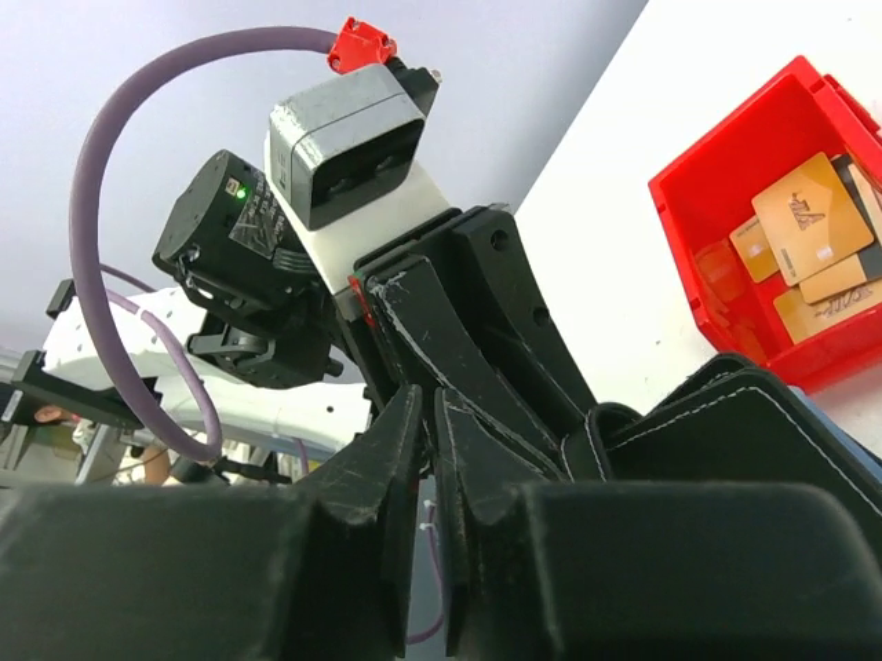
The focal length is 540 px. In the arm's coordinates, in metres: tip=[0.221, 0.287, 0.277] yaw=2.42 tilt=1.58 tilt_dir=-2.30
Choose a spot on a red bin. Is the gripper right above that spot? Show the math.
Red bin: pixel (801, 116)
Where the gripper would land: (562, 445)
Gap right in the image ~ 0.089 m
Gap up in the image ~ 0.249 m
Image right, in the arm's axes = (cos(yaw), sin(yaw)) = (cos(2.42), sin(2.42)) = (-0.751, 0.661)
Image up, in the arm's axes = (-sin(yaw), cos(yaw)) = (-0.661, -0.751)
Move = gap right * image right + gap up * image up = 0.089 * (-0.751, 0.661) + 0.249 * (-0.661, -0.751) = (-0.231, -0.128) m
Target = tip + move = (0.221, 0.287) + (-0.231, -0.128) = (-0.010, 0.159) m
Length of the move = sqrt((-0.231)**2 + (-0.128)**2) = 0.264 m
Lined up (within 0.02 m)? 0.264 >= 0.02, so no
